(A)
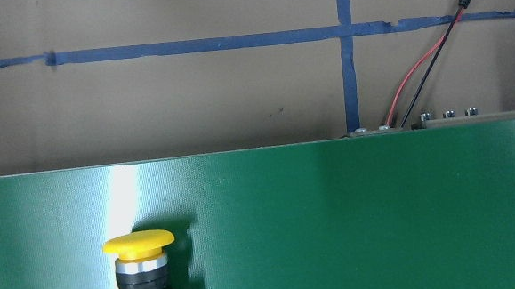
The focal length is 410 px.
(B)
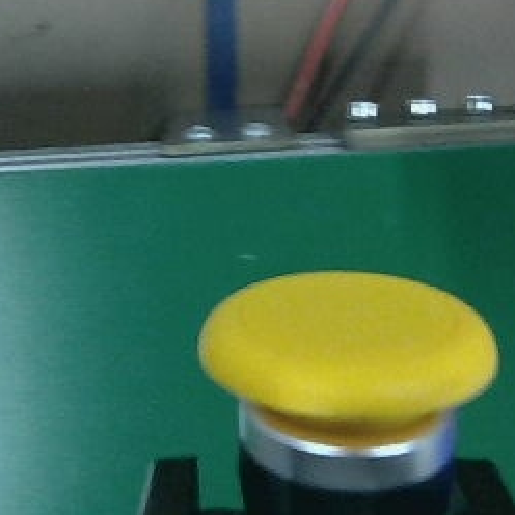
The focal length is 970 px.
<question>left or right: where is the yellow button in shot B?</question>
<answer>Right</answer>
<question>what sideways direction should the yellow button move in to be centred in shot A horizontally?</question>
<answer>Right</answer>
